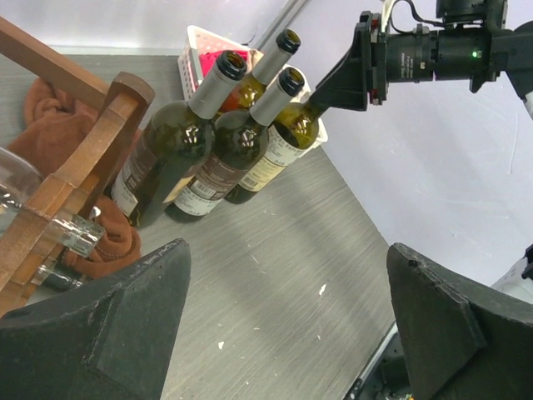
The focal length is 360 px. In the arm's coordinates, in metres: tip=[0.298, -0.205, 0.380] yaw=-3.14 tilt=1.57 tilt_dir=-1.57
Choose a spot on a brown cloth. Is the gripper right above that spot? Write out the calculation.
Brown cloth: at (58, 118)
Where the gripper would land: (88, 399)
Error right in the picture: about -0.151 m
Error up in the picture: about 0.288 m
Picture right, in the arm's axes = (cos(yaw), sin(yaw)) = (cos(-3.14), sin(-3.14)) = (-1.000, -0.002)
Picture up, in the arm's axes = (-sin(yaw), cos(yaw)) = (0.002, -1.000)
Move = error right * picture right + error up * picture up = -0.151 * (-1.000, -0.002) + 0.288 * (0.002, -1.000) = (0.152, -0.288) m
Goal = tip + move = (0.298, -0.205) + (0.152, -0.288) = (0.450, -0.493) m
Distance to move = sqrt(0.152^2 + (-0.288)^2) = 0.326 m
Lined up (within 0.02 m)? 0.326 >= 0.02, so no
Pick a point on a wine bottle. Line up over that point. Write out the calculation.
Wine bottle: at (294, 128)
Where the gripper would land: (88, 399)
Error right in the picture: about 0.117 m
Error up in the picture: about 0.322 m
Picture right, in the arm's axes = (cos(yaw), sin(yaw)) = (cos(-3.14), sin(-3.14)) = (-1.000, -0.002)
Picture up, in the arm's axes = (-sin(yaw), cos(yaw)) = (0.002, -1.000)
Move = error right * picture right + error up * picture up = 0.117 * (-1.000, -0.002) + 0.322 * (0.002, -1.000) = (-0.116, -0.322) m
Goal = tip + move = (0.298, -0.205) + (-0.116, -0.322) = (0.182, -0.527) m
Distance to move = sqrt((-0.116)^2 + (-0.322)^2) = 0.342 m
Lined up before moving (within 0.02 m)? 0.342 >= 0.02, so no
